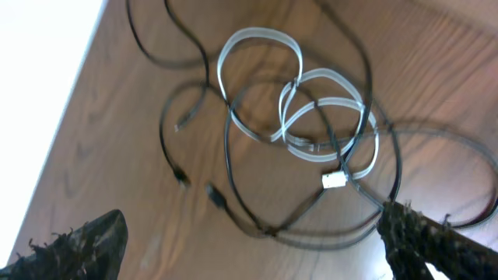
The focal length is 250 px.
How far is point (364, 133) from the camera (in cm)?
29.6
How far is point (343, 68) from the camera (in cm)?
30.0
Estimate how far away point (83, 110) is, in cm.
47.0
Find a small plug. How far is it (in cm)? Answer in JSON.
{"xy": [216, 197], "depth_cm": 37.6}
